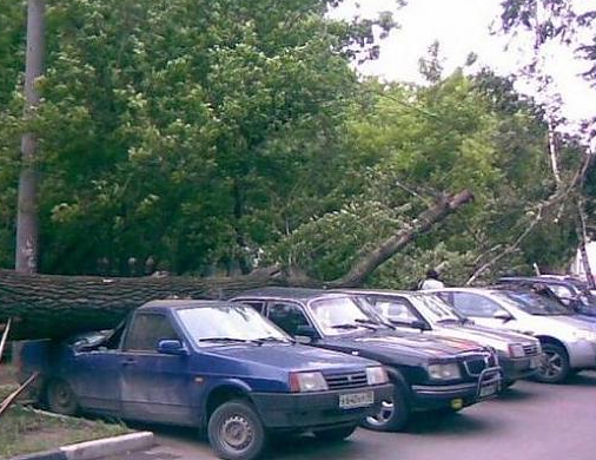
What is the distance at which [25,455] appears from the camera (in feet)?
31.7

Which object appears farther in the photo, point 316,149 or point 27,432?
point 316,149

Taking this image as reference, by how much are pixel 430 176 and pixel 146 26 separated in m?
14.5

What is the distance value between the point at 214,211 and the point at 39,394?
5.75 meters

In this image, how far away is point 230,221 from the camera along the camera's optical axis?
58.4 ft

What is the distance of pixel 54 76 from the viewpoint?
49.4 feet

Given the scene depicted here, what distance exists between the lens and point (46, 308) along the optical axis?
39.7 feet

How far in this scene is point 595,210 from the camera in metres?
30.3

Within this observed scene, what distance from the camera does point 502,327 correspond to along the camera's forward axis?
56.8ft

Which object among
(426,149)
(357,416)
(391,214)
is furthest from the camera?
(426,149)

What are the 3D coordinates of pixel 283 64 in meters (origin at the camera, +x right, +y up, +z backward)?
(-0.24, 2.68, -17.07)

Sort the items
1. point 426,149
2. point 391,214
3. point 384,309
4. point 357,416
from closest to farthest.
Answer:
point 357,416, point 384,309, point 391,214, point 426,149

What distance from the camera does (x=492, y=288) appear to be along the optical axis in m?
19.5

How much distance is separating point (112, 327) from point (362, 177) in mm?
9026

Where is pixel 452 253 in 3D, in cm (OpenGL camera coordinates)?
(397, -59, -2708)

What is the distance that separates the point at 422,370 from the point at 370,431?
100cm

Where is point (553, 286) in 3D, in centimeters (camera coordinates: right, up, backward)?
(555, -122, -2298)

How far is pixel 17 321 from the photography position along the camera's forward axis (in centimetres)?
1179

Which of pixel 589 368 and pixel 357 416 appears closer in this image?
pixel 357 416

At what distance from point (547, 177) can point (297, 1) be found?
14709 mm

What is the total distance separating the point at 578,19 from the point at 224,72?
15.6 m

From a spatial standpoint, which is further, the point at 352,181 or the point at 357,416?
the point at 352,181

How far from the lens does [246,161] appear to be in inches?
687
